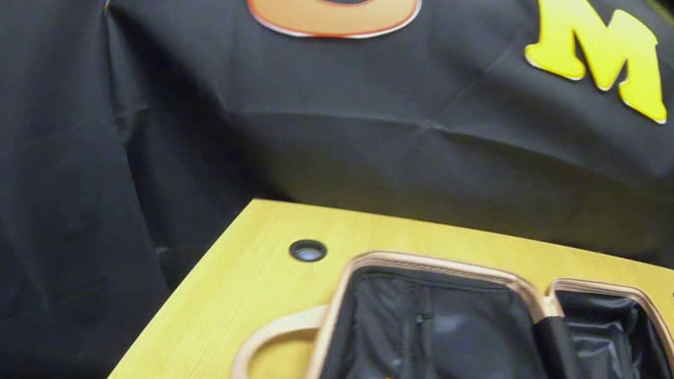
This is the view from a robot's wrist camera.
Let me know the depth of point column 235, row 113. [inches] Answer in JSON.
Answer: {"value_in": 20.2}
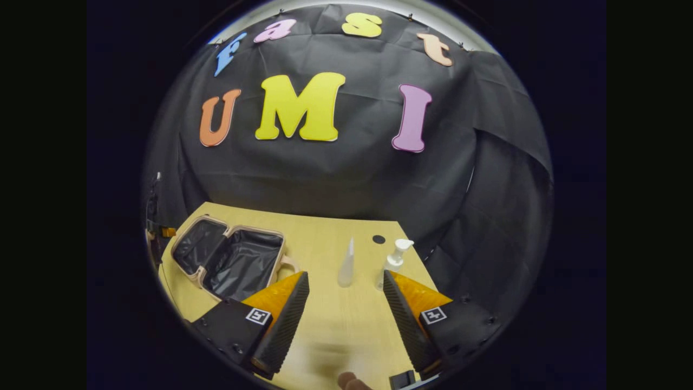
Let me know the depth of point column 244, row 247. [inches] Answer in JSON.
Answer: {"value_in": 18.9}
